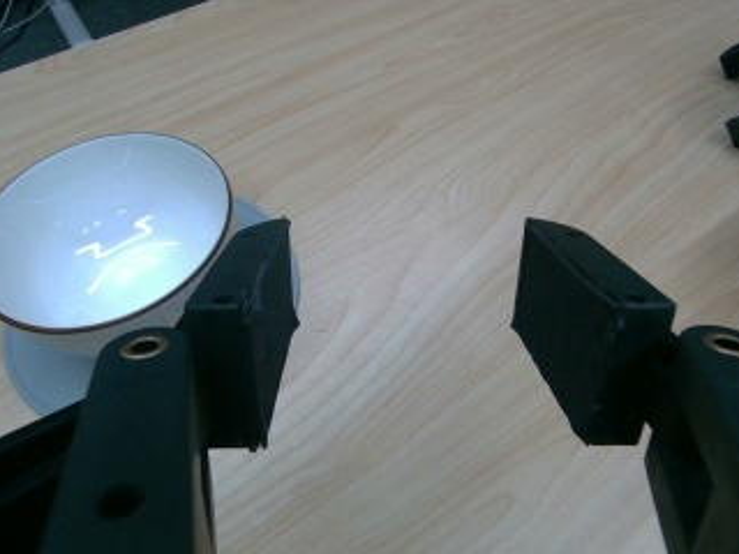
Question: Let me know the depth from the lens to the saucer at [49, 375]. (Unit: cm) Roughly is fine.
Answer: about 25 centimetres

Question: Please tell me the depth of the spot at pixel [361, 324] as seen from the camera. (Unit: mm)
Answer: about 272 millimetres

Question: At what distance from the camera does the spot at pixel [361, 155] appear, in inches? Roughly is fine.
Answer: about 14 inches

